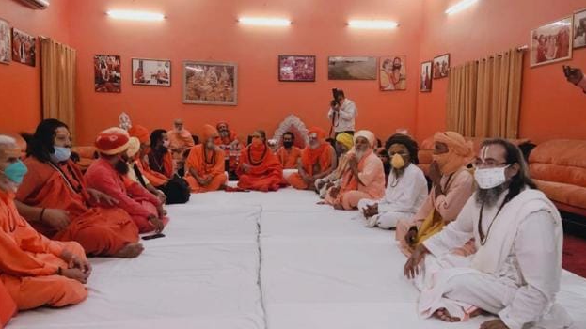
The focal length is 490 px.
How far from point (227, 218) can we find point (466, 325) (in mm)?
2726

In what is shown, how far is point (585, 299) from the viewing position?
2623mm

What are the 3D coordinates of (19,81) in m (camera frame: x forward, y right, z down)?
(7.07, -3.98, -1.21)

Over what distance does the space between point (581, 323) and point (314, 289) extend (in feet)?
4.30

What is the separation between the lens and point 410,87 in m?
10.0

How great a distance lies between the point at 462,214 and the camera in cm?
260

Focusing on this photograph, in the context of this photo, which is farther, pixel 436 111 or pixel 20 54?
pixel 436 111

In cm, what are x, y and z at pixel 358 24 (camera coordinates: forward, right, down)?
(979, 133, -281)

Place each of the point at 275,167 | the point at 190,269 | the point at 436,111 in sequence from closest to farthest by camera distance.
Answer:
the point at 190,269
the point at 275,167
the point at 436,111

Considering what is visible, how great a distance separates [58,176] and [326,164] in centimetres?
435

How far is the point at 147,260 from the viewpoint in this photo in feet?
10.5

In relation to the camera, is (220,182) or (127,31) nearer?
(220,182)

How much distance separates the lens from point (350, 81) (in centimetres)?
989

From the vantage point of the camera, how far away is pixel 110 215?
11.6 ft

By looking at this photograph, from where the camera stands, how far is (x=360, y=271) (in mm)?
3002

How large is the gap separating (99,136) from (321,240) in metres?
1.90

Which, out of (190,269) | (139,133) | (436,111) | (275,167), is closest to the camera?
(190,269)

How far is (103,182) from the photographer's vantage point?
365cm

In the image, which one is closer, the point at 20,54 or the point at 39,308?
the point at 39,308

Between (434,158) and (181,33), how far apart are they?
24.0 feet

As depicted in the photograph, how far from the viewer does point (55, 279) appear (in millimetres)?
2353

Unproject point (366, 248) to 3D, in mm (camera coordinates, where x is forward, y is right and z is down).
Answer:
(3558, 538, 617)

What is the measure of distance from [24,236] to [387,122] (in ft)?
27.5
